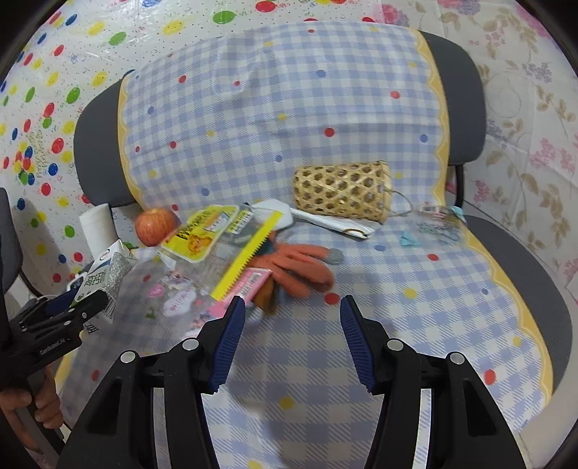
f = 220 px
How far back from the lens is the orange glove at (x=300, y=267)?
a: 0.41 metres b: 0.11 metres c: 0.21 metres d: 0.05 metres
c
How far back from the lens is the point at (x=378, y=76)?
a: 0.38 metres b: 0.88 metres c: 0.58 metres d: 0.25 metres
d
How far back from the lens is the point at (x=168, y=207)?
a: 0.66 metres b: 0.21 metres c: 0.38 metres
c
How far back from the lens is the point at (x=125, y=258)?
a: 0.21 metres b: 0.11 metres
a
How far back from the lens is the point at (x=187, y=78)?
a: 0.15 metres b: 0.25 metres
b
How far back from the lens is the point at (x=335, y=61)?
a: 0.57 metres b: 0.25 metres c: 0.37 metres
b
Looking at this photo, would you say the point at (x=214, y=329) is nearer to the camera than the point at (x=205, y=297)?
a: Yes b: No
a
